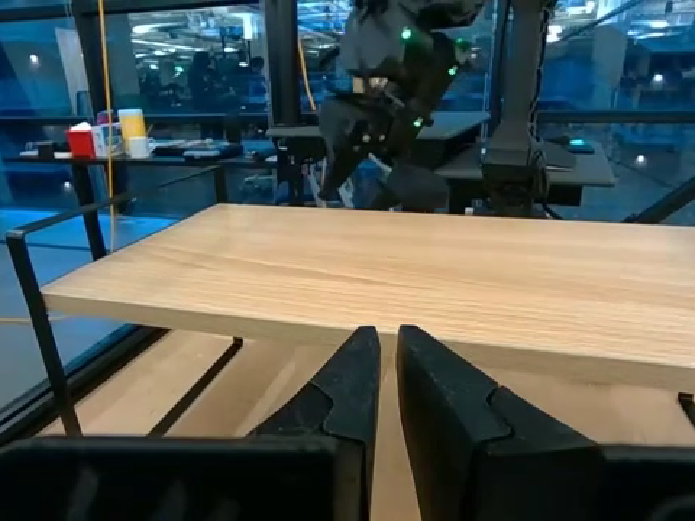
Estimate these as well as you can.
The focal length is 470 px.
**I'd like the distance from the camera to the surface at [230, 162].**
214.3 cm

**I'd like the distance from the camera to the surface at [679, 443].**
35.1 cm

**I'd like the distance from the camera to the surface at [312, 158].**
123.5 cm

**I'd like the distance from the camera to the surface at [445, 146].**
110.8 cm

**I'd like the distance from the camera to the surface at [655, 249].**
33.8 cm

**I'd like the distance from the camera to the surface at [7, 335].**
209.8 cm

